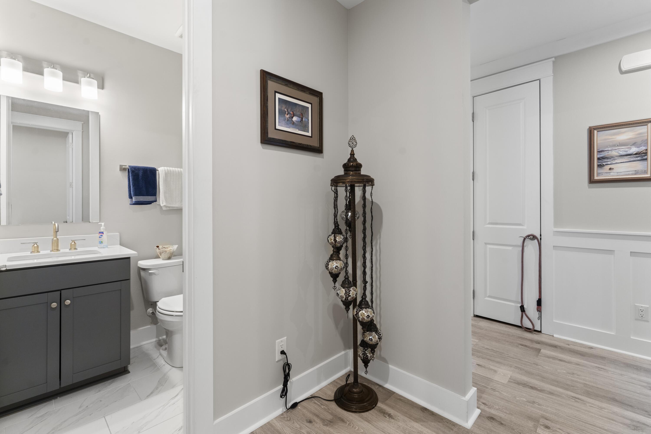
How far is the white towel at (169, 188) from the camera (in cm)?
251.9
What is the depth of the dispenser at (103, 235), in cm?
221.4
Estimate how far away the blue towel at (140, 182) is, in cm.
234.2
